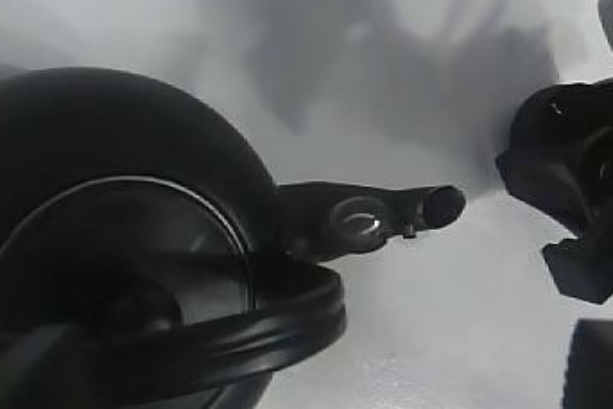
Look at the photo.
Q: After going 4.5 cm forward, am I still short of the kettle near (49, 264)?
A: yes
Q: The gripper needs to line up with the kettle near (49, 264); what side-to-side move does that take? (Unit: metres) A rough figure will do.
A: left 0.07 m
